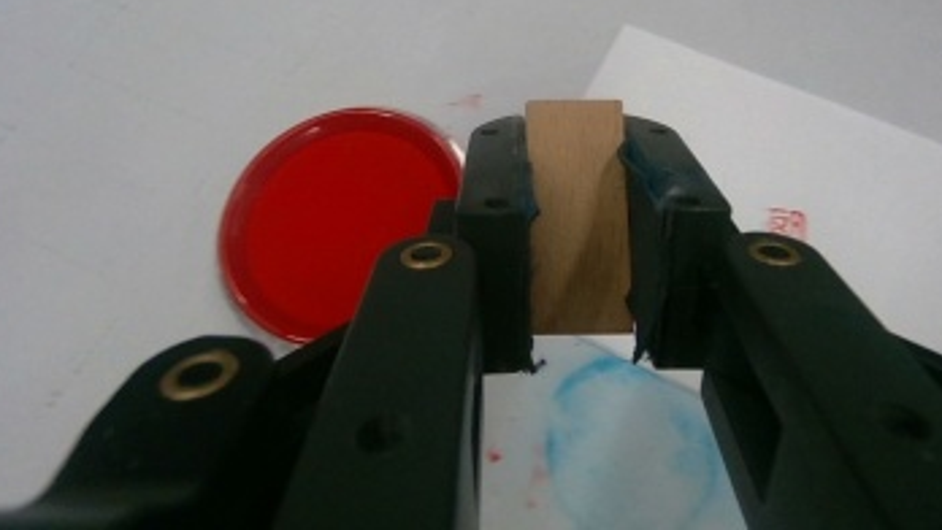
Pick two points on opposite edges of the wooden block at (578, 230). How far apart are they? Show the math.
True span ≈ 4.0 cm
Opposite edges: (574, 100), (582, 329)
Apparent span = sqrt((582 - 574)^2 + (329 - 100)^2) = 229 px
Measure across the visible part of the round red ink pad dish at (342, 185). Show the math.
True span ≈ 7.3 cm
Opposite edges: (245, 306), (407, 114)
Apparent span = sqrt((407 - 245)^2 + (306 - 114)^2) = 251 px
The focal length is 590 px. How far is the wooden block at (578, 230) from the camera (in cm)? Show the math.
Distance from the camera = focal length * true span / apparent span = 590 * 4.0 / 229 = 10.3 cm
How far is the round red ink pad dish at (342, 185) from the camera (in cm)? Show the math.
Distance from the camera = focal length * true span / apparent span = 590 * 7.3 / 251 = 17.2 cm
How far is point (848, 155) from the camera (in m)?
0.186
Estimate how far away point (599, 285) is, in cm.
10.0
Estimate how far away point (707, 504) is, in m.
0.151
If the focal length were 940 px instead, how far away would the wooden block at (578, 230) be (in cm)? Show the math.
Distance from the camera = focal length * true span / apparent span = 940 * 4.0 / 229 = 16.4 cm
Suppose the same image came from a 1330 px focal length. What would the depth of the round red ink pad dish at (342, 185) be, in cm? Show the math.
Distance from the camera = focal length * true span / apparent span = 1330 * 7.3 / 251 = 38.7 cm
